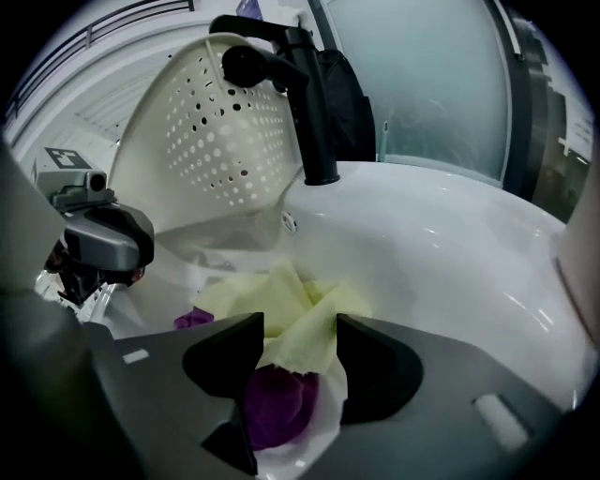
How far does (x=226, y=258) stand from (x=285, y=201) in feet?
0.645

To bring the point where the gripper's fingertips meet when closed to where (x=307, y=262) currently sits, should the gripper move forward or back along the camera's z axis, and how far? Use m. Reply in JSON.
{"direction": "forward", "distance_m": 0.053}

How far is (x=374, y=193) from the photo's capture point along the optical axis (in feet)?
0.396

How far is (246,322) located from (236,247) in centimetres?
22.9

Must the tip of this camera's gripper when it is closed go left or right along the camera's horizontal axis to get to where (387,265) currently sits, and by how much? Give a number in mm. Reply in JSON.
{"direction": "right", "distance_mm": 67}

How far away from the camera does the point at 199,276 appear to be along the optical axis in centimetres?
24.3

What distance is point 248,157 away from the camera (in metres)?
0.096

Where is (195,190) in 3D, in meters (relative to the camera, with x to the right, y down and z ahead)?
(-0.102, -0.051, 0.115)

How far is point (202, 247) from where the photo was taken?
28.6 centimetres

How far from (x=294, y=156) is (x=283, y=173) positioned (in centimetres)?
5.6

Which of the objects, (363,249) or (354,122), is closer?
(363,249)

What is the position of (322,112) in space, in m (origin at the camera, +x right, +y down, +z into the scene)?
(0.023, -0.135, 0.114)

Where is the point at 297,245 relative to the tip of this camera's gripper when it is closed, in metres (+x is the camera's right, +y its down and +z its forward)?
(0.004, -0.051, 0.064)

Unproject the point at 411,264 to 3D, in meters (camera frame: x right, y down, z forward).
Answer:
(0.069, 0.013, 0.075)

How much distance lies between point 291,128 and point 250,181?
0.360ft

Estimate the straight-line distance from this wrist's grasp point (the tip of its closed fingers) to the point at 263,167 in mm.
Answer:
118

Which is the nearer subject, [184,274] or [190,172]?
[190,172]

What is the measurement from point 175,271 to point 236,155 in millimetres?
264

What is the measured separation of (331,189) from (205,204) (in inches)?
5.24

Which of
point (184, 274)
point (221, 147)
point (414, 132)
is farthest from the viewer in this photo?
point (414, 132)

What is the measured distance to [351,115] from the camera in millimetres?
275

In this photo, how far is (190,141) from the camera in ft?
0.262

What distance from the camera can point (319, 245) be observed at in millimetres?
138

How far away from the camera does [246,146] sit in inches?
3.54

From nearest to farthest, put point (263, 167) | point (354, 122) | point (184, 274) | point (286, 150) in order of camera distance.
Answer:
point (263, 167)
point (286, 150)
point (184, 274)
point (354, 122)

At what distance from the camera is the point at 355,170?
0.163m

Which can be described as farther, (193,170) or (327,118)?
(327,118)
